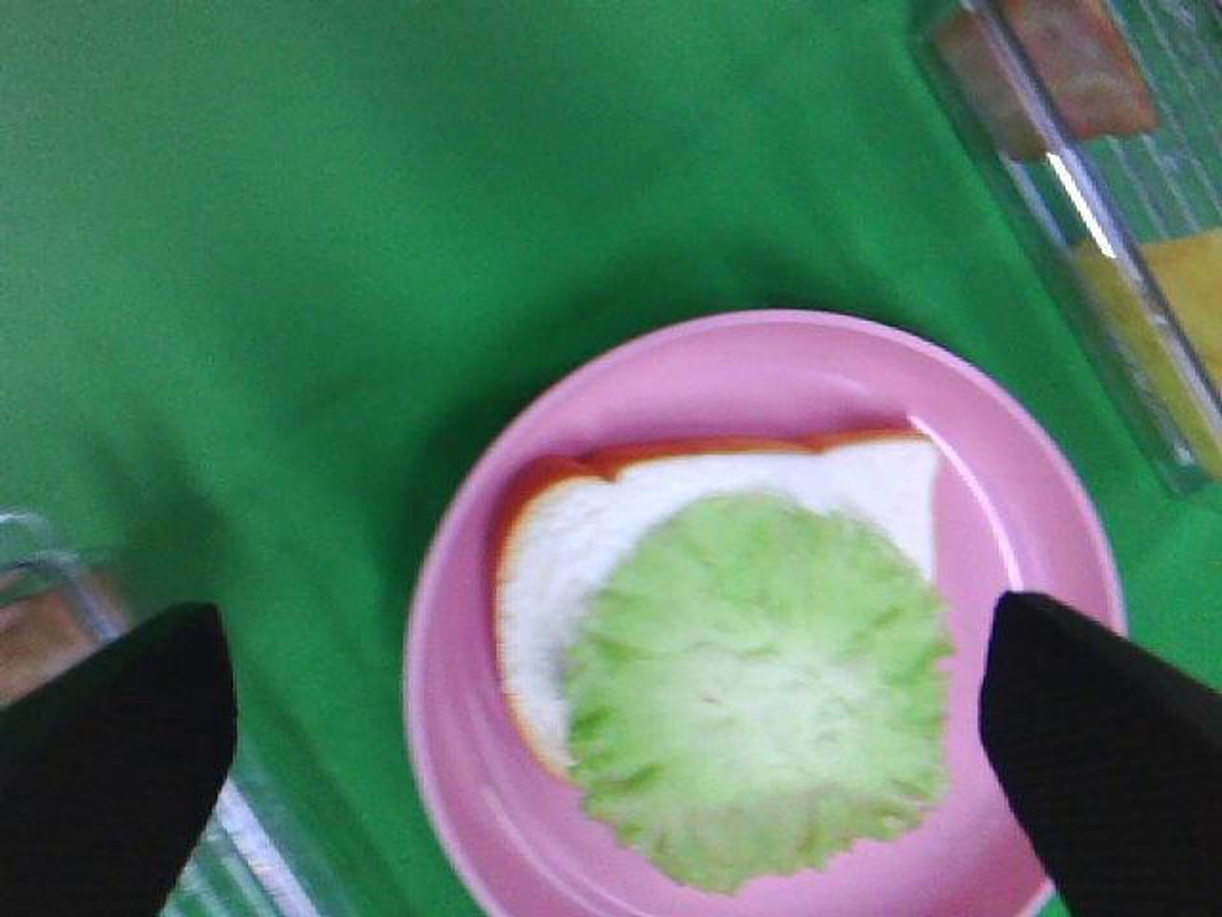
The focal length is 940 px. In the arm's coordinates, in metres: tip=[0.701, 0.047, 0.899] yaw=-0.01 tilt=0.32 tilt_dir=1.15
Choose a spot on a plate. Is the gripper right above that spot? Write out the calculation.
Plate: at (760, 373)
Where the gripper would land: (528, 496)
Offset right in the picture ≈ 0.069 m
Offset up in the picture ≈ 0.035 m
Picture right, in the arm's axes = (cos(yaw), sin(yaw)) = (cos(-0.01), sin(-0.01)) = (1.000, -0.010)
Picture up, in the arm's axes = (-sin(yaw), cos(yaw)) = (0.010, 1.000)
Move = offset right · picture right + offset up · picture up = 0.069 · (1.000, -0.010) + 0.035 · (0.010, 1.000) = (0.069, 0.034) m
New position = tip + move = (0.701, 0.047) + (0.069, 0.034) = (0.770, 0.081) m
Length of the move = √(0.069² + 0.034²) = 0.077 m
Lined up (within 0.02 m)? 0.077 ≥ 0.02, so no
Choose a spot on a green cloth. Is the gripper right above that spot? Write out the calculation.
Green cloth: at (312, 237)
Where the gripper would land: (528, 496)
Offset right in the picture ≈ -0.061 m
Offset up in the picture ≈ 0.070 m
Picture right, in the arm's axes = (cos(yaw), sin(yaw)) = (cos(-0.01), sin(-0.01)) = (1.000, -0.010)
Picture up, in the arm's axes = (-sin(yaw), cos(yaw)) = (0.010, 1.000)
Move = offset right · picture right + offset up · picture up = -0.061 · (1.000, -0.010) + 0.070 · (0.010, 1.000) = (-0.060, 0.071) m
New position = tip + move = (0.701, 0.047) + (-0.060, 0.071) = (0.641, 0.118) m
Length of the move = √((-0.060)² + 0.071²) = 0.093 m
Lined up (within 0.02 m)? 0.093 ≥ 0.02, so no
